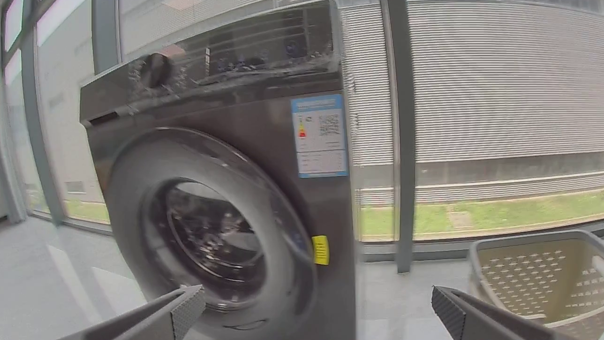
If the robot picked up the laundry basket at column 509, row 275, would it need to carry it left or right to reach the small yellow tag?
left
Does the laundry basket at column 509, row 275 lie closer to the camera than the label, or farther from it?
farther
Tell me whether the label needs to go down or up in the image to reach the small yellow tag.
down
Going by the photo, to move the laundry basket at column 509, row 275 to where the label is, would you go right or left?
left
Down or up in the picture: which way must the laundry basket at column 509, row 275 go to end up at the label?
up
